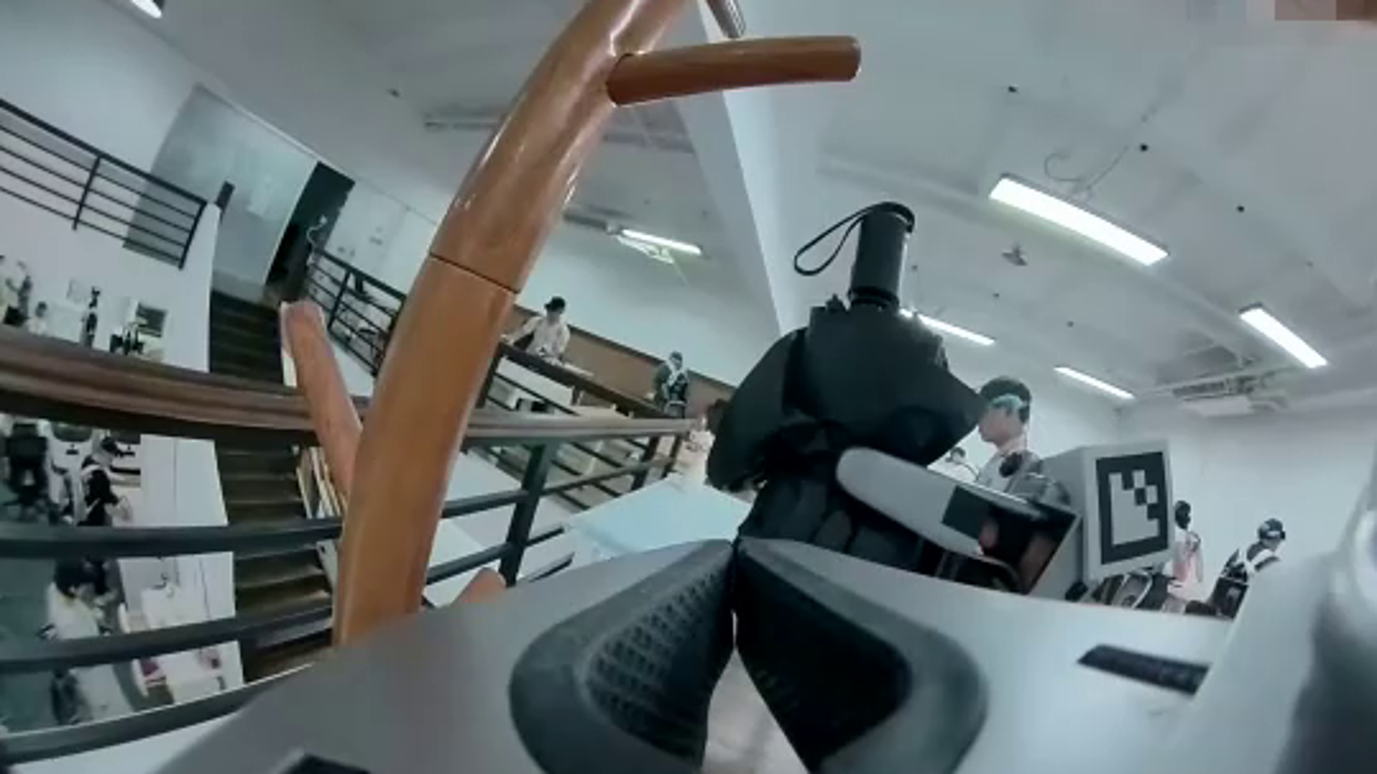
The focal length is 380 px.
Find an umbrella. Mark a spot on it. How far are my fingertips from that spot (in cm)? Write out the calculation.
Where the fingertips would meet: pixel (760, 530), depth ≈ 11.0 cm
Umbrella: pixel (852, 407), depth ≈ 18.5 cm
Forward = object depth - fingertip depth = 18.5 - 11.0 = 7.5 cm
Right of the fingertips ≈ 5.0 cm
Down from the fingertips ≈ -2.6 cm
Distance = √(forward² + right² + down²) = √(7.5² + 5.0² + (-2.6)²) = 9.4 cm
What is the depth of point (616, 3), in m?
0.120
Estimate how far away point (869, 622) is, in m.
0.061
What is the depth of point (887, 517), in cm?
16.7
